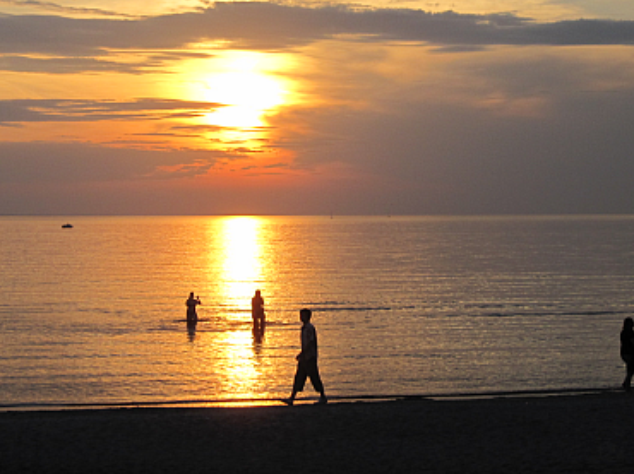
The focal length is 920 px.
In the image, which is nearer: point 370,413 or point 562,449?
point 562,449

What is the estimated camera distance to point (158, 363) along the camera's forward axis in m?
35.1

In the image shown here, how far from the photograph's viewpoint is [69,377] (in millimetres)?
31268

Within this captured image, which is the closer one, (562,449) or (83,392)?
(562,449)

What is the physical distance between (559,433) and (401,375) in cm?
1644

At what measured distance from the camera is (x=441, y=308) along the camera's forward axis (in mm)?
59042

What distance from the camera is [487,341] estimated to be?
42447 millimetres

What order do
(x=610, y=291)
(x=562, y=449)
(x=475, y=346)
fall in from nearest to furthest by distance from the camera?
(x=562, y=449), (x=475, y=346), (x=610, y=291)

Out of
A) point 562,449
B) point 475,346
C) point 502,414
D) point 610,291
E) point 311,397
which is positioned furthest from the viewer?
point 610,291

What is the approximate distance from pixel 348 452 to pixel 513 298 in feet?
177

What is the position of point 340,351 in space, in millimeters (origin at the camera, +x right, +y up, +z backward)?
(933, -4740, -38655)

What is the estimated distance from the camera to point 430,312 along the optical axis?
187 ft

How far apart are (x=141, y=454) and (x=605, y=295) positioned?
58448 millimetres

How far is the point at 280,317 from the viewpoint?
55803mm

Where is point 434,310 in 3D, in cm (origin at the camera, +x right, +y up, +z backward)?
(721, -453, -5797)

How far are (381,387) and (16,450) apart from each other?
53.6ft

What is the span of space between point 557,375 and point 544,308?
88.2 feet

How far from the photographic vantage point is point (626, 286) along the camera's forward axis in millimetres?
75570

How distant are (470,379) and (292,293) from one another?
143 ft

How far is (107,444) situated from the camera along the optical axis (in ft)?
48.5

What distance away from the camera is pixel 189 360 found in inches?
1426

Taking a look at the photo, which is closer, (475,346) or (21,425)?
(21,425)

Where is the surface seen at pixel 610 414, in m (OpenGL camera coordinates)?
(5.39, -3.26, -17.59)
